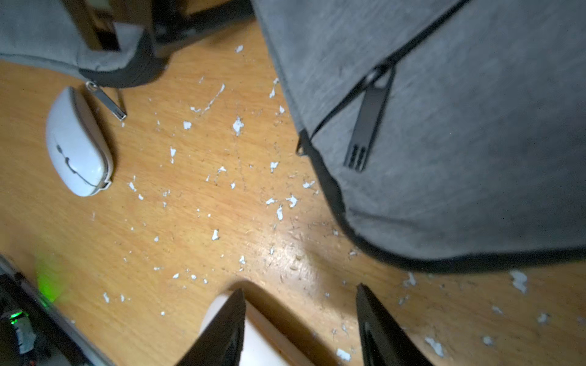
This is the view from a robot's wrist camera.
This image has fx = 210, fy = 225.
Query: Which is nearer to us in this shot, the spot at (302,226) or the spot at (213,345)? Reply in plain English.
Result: The nearer one is the spot at (213,345).
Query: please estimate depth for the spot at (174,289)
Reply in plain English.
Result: Approximately 17.1 centimetres.
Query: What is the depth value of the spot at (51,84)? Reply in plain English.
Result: Around 24.2 centimetres.
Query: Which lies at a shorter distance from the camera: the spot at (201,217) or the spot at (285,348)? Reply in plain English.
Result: The spot at (285,348) is closest.
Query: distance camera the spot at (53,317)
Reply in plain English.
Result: Close to 23.6 centimetres.
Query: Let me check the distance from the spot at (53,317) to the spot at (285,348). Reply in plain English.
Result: Around 30.1 centimetres.
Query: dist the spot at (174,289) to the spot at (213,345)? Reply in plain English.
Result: Best guess: 13.5 centimetres.
